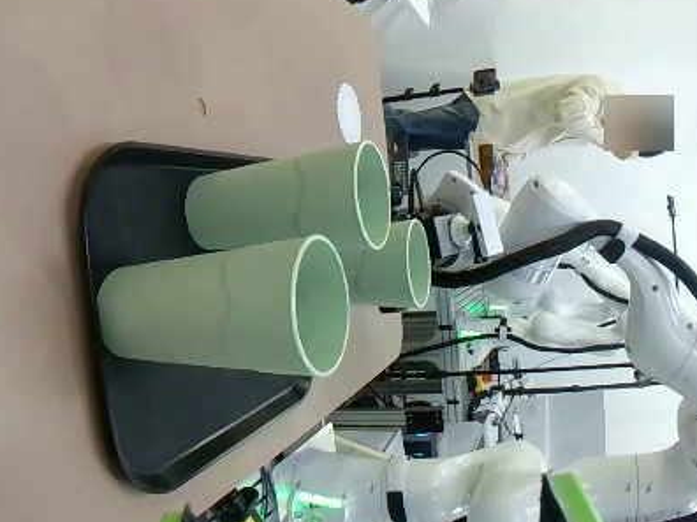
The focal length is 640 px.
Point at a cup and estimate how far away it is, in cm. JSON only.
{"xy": [266, 308], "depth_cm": 35.2}
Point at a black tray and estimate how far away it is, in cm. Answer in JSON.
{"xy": [176, 417], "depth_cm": 50.7}
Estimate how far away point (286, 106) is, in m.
0.771
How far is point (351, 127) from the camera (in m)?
1.007
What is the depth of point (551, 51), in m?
3.127
